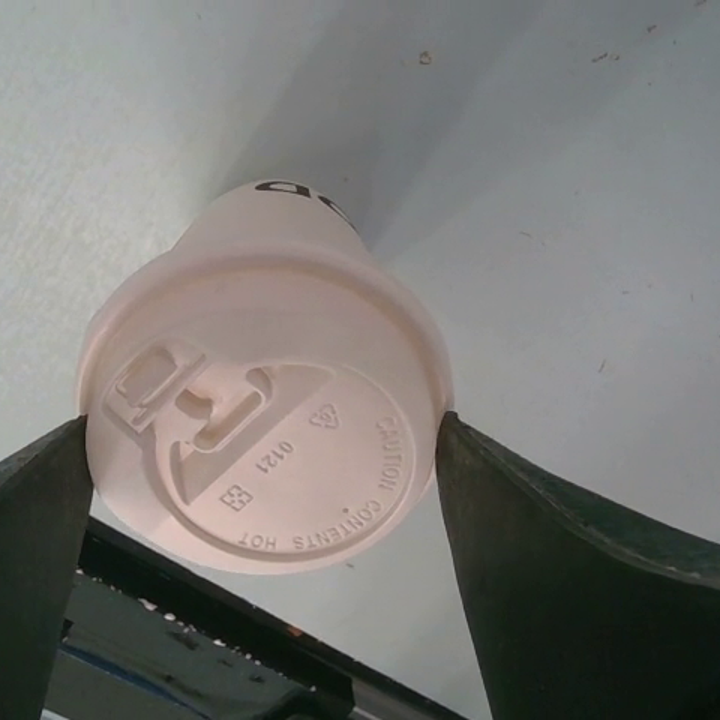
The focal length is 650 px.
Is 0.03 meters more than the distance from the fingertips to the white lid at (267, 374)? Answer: Yes
